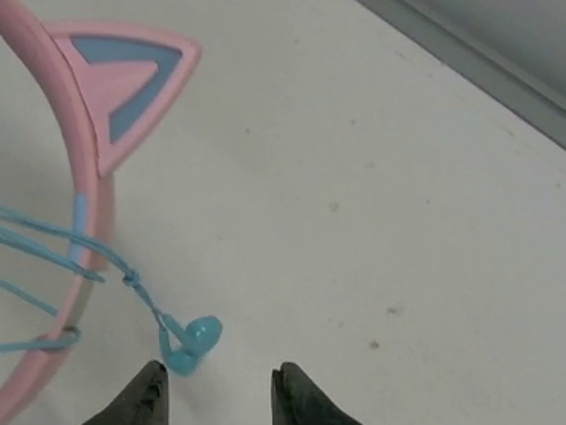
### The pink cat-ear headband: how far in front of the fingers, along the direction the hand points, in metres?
0.099 meters

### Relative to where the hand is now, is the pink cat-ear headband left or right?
left

